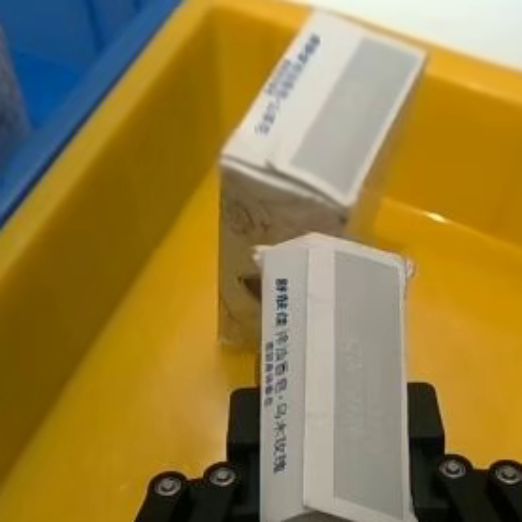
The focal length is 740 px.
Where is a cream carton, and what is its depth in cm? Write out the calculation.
Location: (336, 381)
Edges: (262, 404), (405, 395)
Size in the image = √((405 - 262)² + (404 - 395)²) = 143 px
Real size ≈ 2.9 cm
Distance from the camera = focal length × real size / size in the image = 740 × 2.9 / 143 = 15.0 cm
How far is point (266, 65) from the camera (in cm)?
26.2
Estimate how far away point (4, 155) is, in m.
0.266
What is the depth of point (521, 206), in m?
0.269
